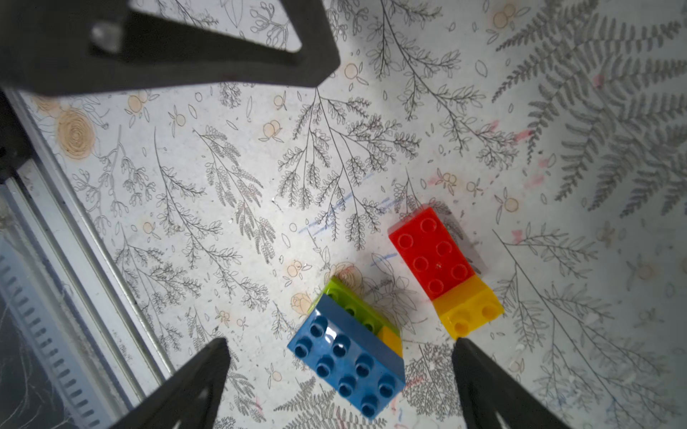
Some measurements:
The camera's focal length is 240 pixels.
1. Please work out how wide the red studded plastic brick @ [428, 249] is. (Unit: m) Round it.
0.03
2. Can I get the width of the small yellow plastic brick @ [468, 306] in m? Round it.
0.03
3. What's the end-to-end length of the red studded plastic brick @ [428, 249] in m? Round it.
0.05
4. Measure longest side of the blue plastic brick @ [332, 343]. (Unit: m) Round it.
0.06
5. Depth estimate for the red studded plastic brick @ [428, 249], please. (Unit: m) Round it.
0.15
